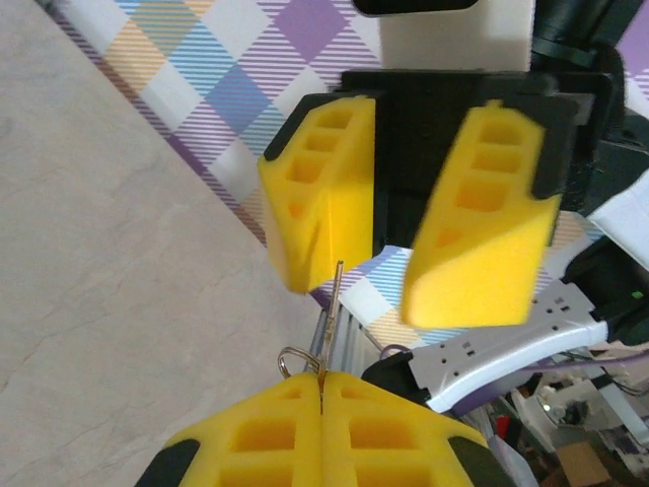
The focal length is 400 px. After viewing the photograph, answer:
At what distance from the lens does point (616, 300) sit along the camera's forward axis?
0.379m

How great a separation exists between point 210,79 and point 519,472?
3.002ft

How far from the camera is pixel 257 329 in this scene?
543 millimetres

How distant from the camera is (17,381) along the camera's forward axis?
283mm

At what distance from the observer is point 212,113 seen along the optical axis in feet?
2.348

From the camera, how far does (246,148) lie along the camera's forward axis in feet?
2.391

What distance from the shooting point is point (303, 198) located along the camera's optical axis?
98 millimetres

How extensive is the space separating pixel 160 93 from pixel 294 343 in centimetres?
50.5

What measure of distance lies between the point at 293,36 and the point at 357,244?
2.061 ft

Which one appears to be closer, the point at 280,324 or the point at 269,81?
the point at 280,324

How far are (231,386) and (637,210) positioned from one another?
40.4 centimetres

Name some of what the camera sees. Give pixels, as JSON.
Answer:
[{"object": "key", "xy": [332, 304]}]

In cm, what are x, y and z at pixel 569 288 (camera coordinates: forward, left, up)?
(40.6, -25.8, -4.5)

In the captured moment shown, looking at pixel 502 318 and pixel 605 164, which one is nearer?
pixel 502 318

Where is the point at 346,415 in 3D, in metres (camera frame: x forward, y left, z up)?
(0.071, -0.005, -0.031)

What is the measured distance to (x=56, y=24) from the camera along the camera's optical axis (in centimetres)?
62.2

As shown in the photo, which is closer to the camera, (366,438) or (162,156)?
(366,438)

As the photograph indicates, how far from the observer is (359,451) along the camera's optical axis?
0.201ft
